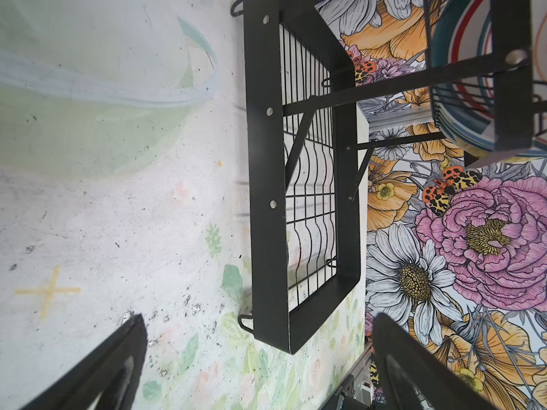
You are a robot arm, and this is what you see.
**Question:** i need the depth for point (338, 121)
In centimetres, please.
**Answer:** About 48 cm.

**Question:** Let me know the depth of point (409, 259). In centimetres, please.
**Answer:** About 79 cm.

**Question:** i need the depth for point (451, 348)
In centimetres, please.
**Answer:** About 70 cm.

